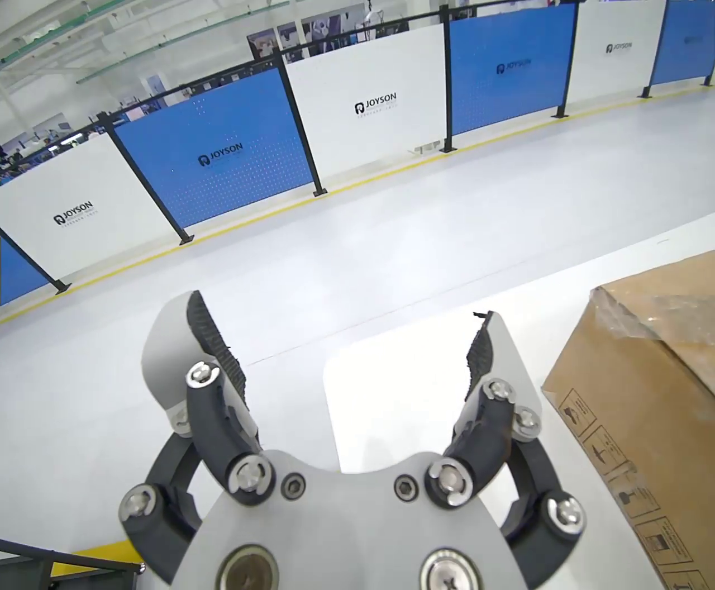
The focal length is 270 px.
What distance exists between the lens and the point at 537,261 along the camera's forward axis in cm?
136.1

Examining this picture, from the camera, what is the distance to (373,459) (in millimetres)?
303

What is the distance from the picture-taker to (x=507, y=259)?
4.640 ft

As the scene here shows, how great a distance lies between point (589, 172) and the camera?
1856 millimetres

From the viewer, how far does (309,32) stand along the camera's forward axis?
687.6 cm

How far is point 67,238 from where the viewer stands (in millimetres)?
2354

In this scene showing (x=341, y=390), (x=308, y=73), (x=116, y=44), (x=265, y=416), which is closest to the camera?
(x=341, y=390)

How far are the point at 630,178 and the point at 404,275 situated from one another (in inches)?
72.07

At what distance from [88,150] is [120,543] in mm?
2728

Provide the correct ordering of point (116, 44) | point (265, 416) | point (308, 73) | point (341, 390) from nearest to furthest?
point (341, 390) → point (265, 416) → point (308, 73) → point (116, 44)

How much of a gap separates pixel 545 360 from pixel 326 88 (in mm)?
2611

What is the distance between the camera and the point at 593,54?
7.956 ft

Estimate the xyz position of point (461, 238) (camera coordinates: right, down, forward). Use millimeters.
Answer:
(697, -379, 1625)

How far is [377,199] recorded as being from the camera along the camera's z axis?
226.3 centimetres

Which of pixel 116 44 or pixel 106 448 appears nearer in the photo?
pixel 106 448

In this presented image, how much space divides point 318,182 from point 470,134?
168.1cm

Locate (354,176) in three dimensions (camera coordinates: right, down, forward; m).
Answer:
(0.068, -1.257, 2.685)

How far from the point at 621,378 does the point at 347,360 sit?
305 mm

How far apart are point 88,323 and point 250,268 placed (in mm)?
1350

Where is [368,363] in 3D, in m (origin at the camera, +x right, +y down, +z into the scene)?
(0.031, 0.092, 0.396)

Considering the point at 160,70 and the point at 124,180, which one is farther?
the point at 160,70

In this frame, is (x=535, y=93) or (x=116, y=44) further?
(x=116, y=44)

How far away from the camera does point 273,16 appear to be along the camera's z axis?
646.6 cm
